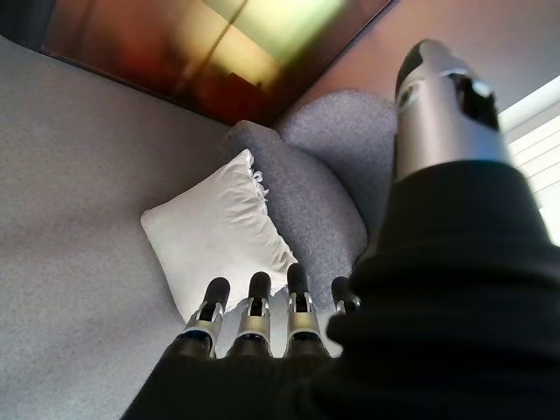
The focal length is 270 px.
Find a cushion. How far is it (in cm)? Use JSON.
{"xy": [214, 231], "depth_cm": 70.0}
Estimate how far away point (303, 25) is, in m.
1.286
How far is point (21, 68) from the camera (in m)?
0.844
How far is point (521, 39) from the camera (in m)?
1.039
